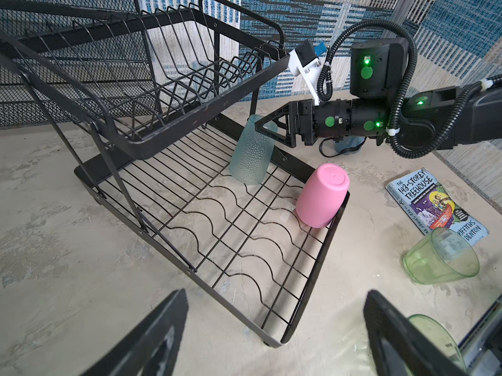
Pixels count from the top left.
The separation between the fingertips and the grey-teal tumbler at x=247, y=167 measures 350 mm.
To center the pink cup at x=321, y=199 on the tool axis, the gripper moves 76 mm right and 98 mm down.
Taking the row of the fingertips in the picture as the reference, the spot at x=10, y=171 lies above it.
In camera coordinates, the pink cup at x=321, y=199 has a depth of 361 mm.
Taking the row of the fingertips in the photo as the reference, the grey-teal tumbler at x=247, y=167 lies above it.
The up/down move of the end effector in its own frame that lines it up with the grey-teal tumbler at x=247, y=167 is 81 mm down.
